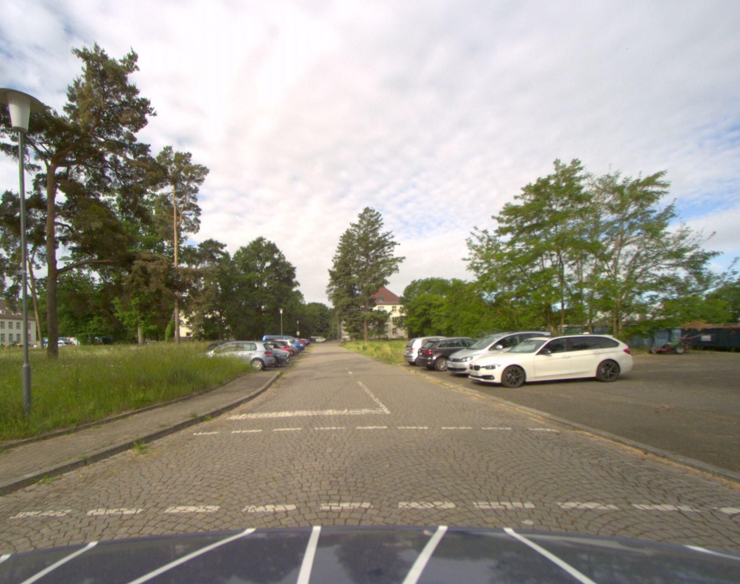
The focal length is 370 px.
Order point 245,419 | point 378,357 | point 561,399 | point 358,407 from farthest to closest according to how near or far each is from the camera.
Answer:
point 378,357, point 561,399, point 358,407, point 245,419

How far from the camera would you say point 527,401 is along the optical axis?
31.2 ft

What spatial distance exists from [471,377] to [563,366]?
2444 millimetres

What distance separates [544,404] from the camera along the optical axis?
9.18 metres

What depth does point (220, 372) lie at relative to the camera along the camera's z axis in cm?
1183

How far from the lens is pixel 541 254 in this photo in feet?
68.0

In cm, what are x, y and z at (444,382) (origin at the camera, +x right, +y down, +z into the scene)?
(253, 328, 1344)

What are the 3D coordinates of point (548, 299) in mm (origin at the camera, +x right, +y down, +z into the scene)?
(8182, 509, 19080)

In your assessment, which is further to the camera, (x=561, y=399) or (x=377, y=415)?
(x=561, y=399)

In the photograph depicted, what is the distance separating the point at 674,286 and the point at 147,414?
22.6 metres

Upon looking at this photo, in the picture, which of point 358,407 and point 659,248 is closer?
point 358,407

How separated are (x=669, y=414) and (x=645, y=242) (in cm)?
2005

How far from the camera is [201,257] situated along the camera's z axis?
61.4 metres

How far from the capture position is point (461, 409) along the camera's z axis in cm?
845

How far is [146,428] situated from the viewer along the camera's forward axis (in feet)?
20.3

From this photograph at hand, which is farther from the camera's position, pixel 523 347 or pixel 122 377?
pixel 523 347

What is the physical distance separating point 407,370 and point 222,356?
348 inches

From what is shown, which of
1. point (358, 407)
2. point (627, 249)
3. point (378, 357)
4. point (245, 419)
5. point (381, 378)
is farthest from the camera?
point (378, 357)

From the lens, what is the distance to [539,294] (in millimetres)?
18941

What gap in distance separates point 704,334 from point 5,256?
259 feet

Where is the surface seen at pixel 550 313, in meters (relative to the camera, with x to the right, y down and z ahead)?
(9.68, 1.35, 22.26)

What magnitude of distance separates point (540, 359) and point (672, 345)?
16376 millimetres

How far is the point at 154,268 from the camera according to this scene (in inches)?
623
